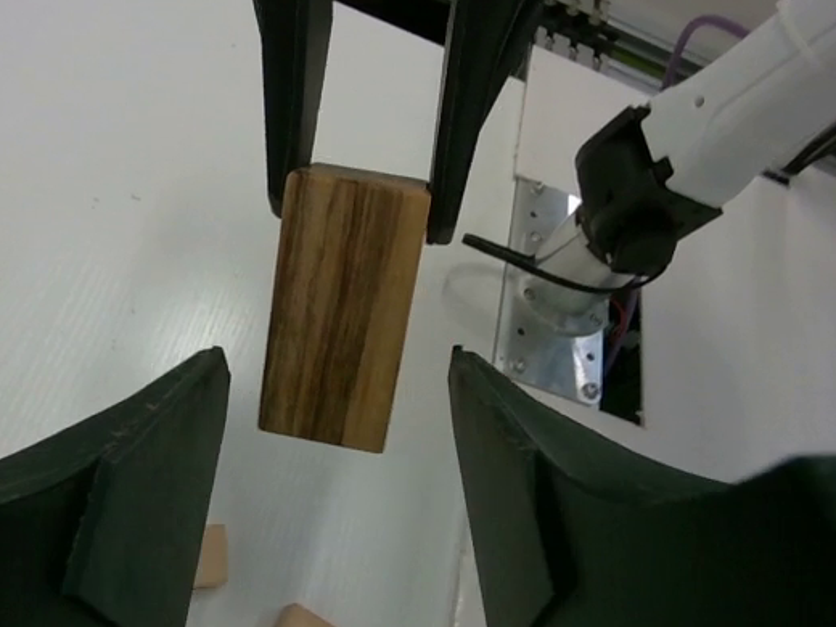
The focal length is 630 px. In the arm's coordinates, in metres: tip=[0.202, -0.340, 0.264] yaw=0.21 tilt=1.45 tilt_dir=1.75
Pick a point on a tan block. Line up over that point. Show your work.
Tan block: at (213, 571)
Going straight down, the gripper lands at: (334, 365)
Gap right in the picture ≈ -0.015 m
Gap up in the picture ≈ -0.013 m
Picture right, in the arm's axes = (cos(yaw), sin(yaw)) = (cos(0.21), sin(0.21)) = (0.978, 0.208)
Picture up, in the arm's axes = (-sin(yaw), cos(yaw)) = (-0.208, 0.978)
Move = gap right × picture right + gap up × picture up = -0.015 × (0.978, 0.208) + (-0.013) × (-0.208, 0.978) = (-0.012, -0.016) m
New position = tip + move = (0.202, -0.340) + (-0.012, -0.016) = (0.190, -0.356) m
Length of the move = √((-0.012)² + (-0.016)²) = 0.02000 m
Already lined up (within 0.02 m)? 0.02000 ≥ 0.02, so no
